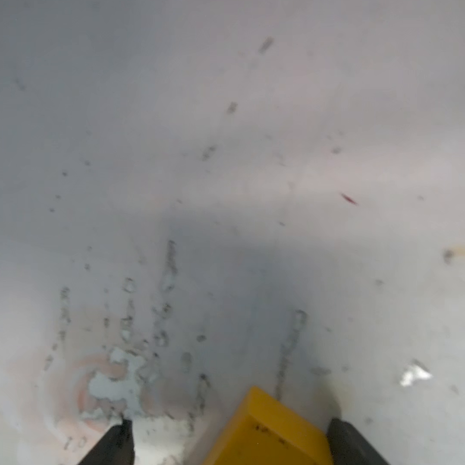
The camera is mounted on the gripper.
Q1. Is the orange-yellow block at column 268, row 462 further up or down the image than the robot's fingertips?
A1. down

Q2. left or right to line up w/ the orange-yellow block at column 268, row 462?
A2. right

